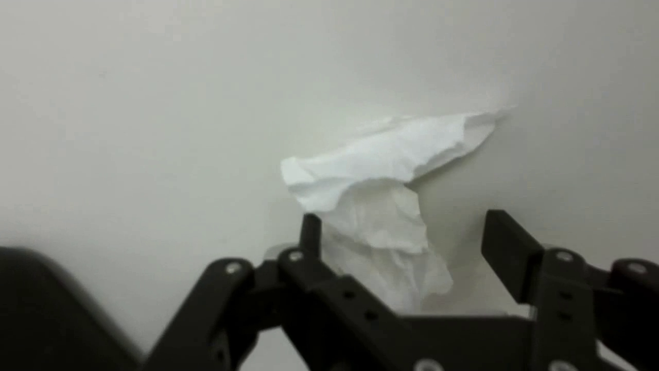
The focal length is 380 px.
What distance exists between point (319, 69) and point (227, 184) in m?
0.067

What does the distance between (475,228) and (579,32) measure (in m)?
0.083

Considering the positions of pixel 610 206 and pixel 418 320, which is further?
pixel 610 206

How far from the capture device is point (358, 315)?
86mm

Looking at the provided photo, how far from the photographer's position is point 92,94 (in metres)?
0.157

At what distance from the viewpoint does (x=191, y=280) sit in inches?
8.00

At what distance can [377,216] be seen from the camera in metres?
0.157

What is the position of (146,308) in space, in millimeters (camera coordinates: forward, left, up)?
(219, 108, -70)

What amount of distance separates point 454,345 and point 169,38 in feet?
0.458

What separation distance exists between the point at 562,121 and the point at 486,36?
0.044 metres

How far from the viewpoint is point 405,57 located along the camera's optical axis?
13.6 cm

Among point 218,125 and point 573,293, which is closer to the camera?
point 573,293

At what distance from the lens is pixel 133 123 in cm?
16.1

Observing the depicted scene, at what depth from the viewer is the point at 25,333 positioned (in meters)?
0.184

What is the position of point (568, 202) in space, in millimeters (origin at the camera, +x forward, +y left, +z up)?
(157, -98, -6)

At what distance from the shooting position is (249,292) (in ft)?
0.354

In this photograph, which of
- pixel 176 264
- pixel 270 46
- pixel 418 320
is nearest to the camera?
pixel 418 320
